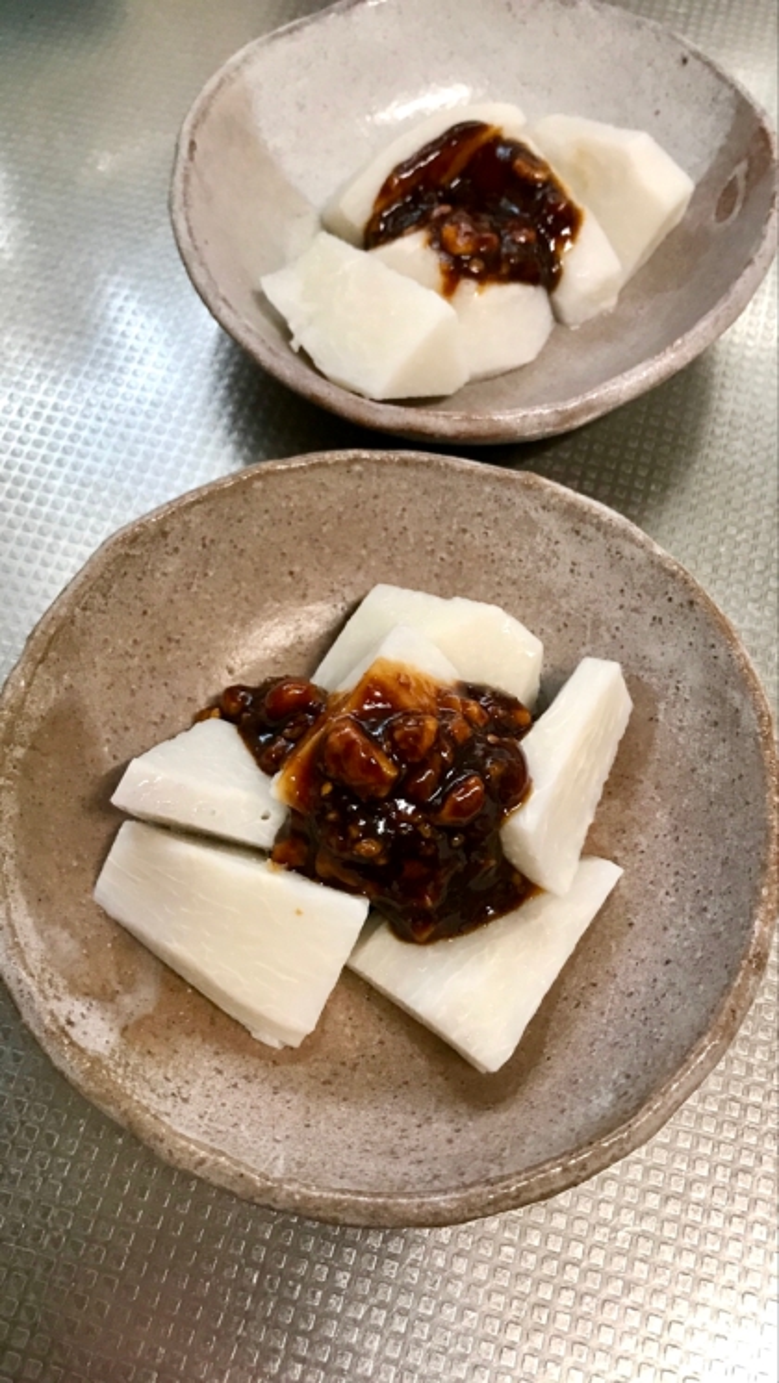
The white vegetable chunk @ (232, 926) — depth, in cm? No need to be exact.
27cm
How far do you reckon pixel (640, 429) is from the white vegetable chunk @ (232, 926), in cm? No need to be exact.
18cm
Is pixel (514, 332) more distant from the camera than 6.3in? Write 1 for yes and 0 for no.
1
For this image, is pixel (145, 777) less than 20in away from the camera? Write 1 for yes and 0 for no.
1
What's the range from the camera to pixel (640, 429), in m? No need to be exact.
0.38m
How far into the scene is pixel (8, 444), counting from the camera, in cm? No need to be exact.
38cm
